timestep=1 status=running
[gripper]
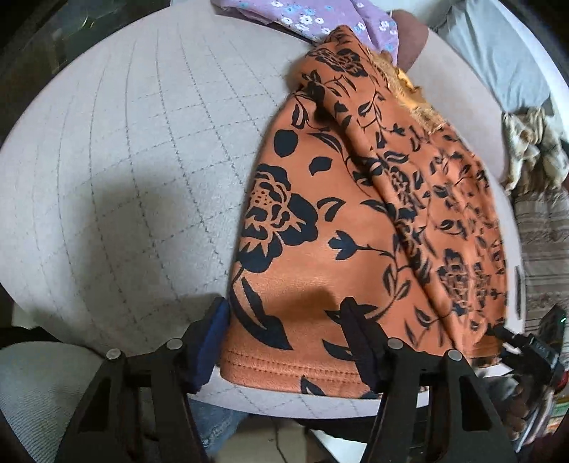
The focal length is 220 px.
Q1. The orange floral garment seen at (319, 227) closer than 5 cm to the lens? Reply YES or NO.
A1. NO

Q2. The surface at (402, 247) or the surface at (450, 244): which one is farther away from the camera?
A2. the surface at (450, 244)

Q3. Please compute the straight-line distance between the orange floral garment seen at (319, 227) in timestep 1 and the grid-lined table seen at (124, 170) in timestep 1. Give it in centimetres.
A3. 12.8 cm

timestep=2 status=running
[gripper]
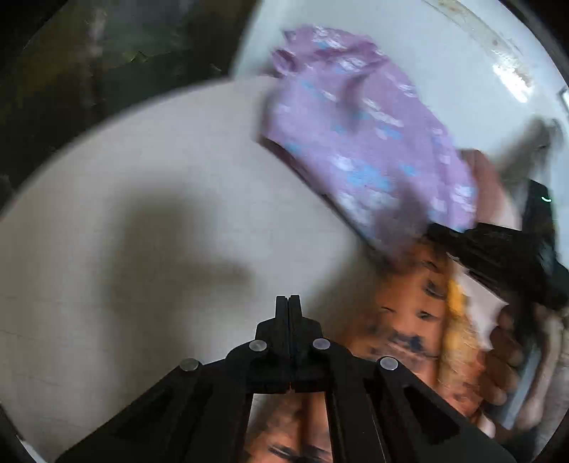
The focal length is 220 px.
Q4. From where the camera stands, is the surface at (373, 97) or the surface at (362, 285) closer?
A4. the surface at (362, 285)

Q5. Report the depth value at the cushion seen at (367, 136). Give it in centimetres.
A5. 26.0 cm

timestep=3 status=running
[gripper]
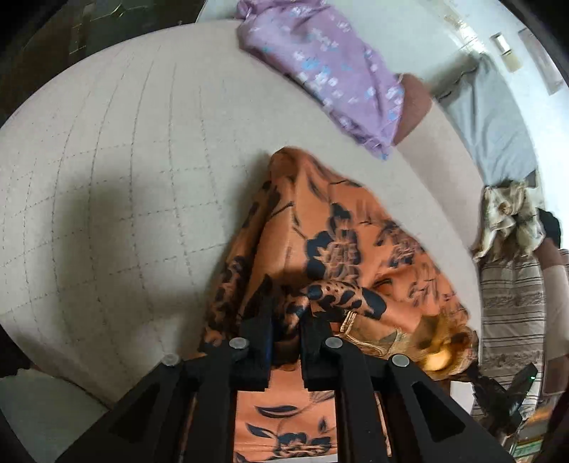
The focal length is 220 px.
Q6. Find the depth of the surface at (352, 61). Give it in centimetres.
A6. 35.6 cm

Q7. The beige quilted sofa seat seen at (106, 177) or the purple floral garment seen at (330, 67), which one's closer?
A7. the beige quilted sofa seat

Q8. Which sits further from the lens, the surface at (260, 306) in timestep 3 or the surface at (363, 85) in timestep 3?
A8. the surface at (363, 85) in timestep 3

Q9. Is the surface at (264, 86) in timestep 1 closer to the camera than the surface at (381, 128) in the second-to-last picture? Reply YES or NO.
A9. YES

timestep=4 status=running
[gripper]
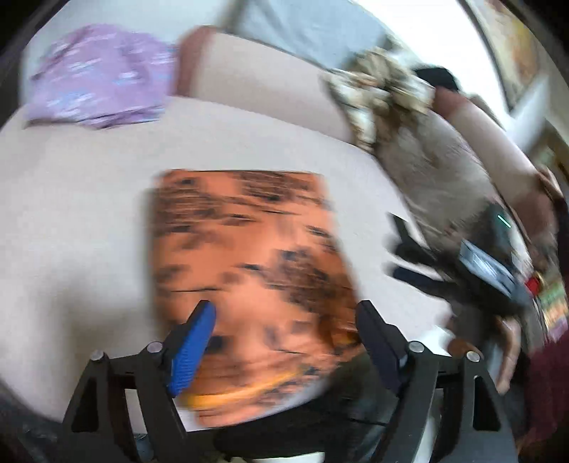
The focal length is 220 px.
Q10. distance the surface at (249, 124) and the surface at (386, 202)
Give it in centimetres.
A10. 48.0 cm

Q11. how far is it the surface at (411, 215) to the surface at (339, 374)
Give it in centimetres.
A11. 63.4 cm

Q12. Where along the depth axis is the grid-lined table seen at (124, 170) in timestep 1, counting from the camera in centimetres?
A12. 10.5 cm

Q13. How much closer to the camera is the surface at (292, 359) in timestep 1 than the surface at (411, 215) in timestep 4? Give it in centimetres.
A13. 58.7 cm

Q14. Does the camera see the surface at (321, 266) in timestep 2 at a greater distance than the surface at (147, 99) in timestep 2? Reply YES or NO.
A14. NO

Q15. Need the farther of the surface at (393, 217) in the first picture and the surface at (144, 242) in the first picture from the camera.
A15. the surface at (393, 217) in the first picture

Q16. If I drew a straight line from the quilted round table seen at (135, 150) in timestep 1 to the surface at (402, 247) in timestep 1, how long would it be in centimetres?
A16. 20.3 cm

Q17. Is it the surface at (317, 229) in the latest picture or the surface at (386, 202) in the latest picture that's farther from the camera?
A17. the surface at (386, 202) in the latest picture

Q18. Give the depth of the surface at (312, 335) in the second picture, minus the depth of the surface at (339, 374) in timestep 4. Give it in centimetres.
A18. -18.0 cm

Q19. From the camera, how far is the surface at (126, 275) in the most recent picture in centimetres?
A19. 20.6 cm

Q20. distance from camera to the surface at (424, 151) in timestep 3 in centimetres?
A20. 51.2 cm

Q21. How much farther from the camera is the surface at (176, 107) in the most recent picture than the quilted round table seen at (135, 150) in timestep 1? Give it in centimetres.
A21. 31.2 cm

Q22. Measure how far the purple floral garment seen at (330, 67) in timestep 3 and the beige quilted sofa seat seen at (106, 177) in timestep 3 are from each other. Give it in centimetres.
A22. 42.7 cm

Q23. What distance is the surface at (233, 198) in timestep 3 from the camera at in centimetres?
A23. 18.4 cm

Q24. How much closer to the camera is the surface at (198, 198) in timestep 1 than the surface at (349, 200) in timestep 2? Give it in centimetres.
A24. 13.2 cm

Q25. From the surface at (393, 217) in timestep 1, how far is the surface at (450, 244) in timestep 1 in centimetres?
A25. 9.6 cm

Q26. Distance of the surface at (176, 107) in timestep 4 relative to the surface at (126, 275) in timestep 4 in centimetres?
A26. 44.4 cm

